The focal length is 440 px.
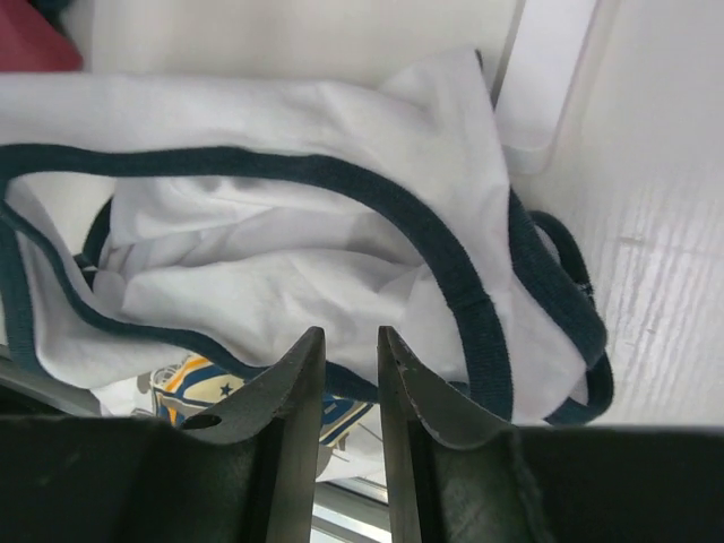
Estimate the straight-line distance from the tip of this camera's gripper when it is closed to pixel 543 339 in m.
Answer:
0.074

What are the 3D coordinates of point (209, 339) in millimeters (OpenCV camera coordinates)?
(-80, 34, 234)

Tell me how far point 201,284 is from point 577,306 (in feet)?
0.581

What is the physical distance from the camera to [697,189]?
19.9 cm

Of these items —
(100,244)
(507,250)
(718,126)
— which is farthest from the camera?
(100,244)

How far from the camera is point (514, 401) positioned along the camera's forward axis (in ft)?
0.522

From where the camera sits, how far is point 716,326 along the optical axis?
203 millimetres

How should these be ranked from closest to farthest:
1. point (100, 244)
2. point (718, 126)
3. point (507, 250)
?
point (507, 250) → point (718, 126) → point (100, 244)

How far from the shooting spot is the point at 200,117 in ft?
0.724

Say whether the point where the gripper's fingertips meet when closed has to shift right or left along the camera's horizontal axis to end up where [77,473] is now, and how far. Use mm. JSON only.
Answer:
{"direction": "left", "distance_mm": 17}

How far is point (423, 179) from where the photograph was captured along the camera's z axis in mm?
187

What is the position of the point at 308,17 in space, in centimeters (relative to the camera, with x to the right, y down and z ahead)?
(-3.0, -14.6, 25.0)

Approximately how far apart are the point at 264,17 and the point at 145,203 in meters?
0.129

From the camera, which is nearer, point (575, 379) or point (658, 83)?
point (575, 379)

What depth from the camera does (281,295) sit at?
223mm

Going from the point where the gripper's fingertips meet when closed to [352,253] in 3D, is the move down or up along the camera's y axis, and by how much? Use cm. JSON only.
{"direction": "up", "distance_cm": 3.1}

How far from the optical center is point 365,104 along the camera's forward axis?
20.7 cm

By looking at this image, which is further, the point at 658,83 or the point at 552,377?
the point at 658,83

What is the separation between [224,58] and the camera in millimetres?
271

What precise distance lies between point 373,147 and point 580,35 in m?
0.102

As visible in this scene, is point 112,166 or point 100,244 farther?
point 100,244

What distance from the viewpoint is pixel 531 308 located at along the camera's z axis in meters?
0.167

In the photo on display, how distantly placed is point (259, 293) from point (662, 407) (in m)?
0.207

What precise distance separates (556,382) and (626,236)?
0.090 meters

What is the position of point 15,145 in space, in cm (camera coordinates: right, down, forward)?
(-16.6, -6.2, 21.0)

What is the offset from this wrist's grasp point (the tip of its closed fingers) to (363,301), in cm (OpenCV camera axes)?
(0.5, -0.8, 6.4)

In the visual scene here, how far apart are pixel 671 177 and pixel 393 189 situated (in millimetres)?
129
